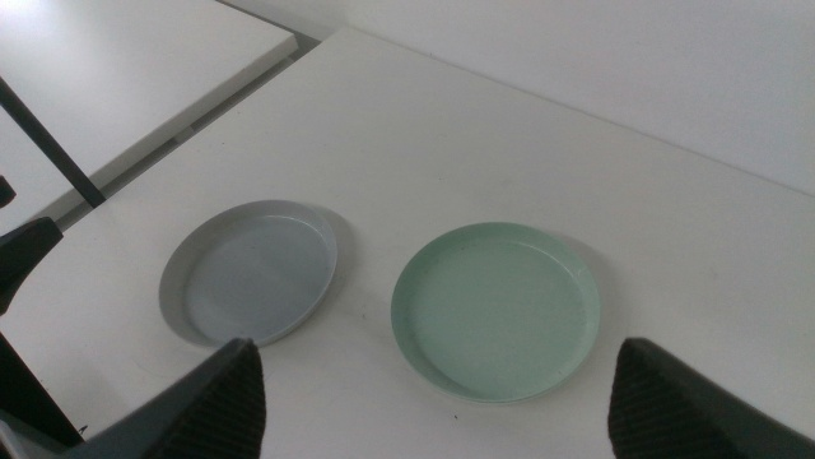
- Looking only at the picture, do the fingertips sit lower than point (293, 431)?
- No.
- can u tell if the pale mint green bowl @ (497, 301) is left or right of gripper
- Right.
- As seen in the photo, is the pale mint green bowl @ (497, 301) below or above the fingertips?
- Above.
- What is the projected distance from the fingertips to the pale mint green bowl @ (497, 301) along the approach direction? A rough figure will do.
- About 0.38 m.
